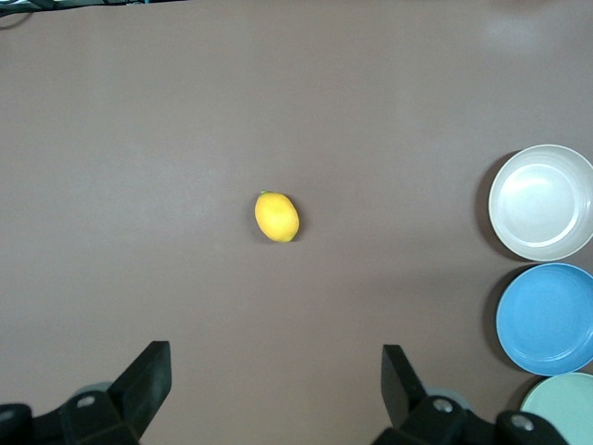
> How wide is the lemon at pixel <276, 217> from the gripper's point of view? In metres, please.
About 0.069 m across.
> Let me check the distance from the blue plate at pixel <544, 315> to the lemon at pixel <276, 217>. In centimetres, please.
Approximately 51.0 cm.
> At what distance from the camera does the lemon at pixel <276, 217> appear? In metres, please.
Its depth is about 0.568 m.
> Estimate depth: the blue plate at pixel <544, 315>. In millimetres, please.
Around 637 mm.
